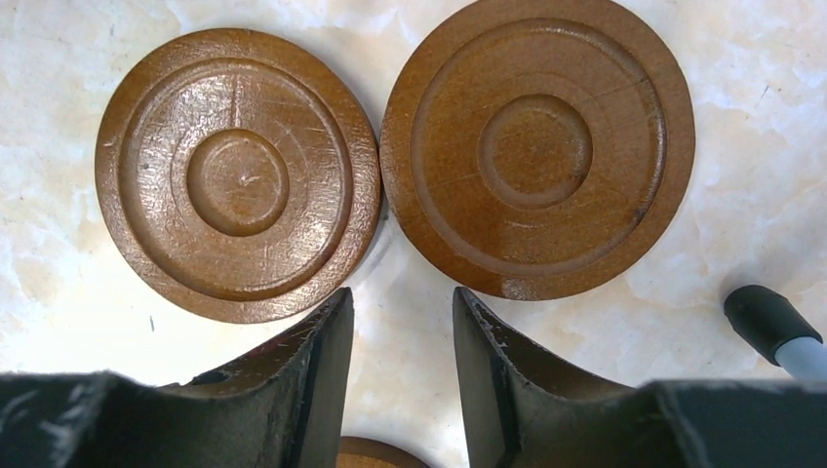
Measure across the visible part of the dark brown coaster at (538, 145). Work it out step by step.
Actual size ≈ 10.9 cm
Edges: (380, 150), (693, 150)
Apparent size = 693 - 380 = 313 px
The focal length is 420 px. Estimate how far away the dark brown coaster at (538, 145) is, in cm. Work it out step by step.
Depth = focal length * actual size / apparent size = 420 * 10.9 / 313 = 14.6 cm
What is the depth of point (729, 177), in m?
0.16
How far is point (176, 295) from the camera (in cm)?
16.6
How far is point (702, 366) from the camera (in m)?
0.17
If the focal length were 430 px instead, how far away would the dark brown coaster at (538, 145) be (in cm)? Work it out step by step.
Depth = focal length * actual size / apparent size = 430 * 10.9 / 313 = 15.0 cm
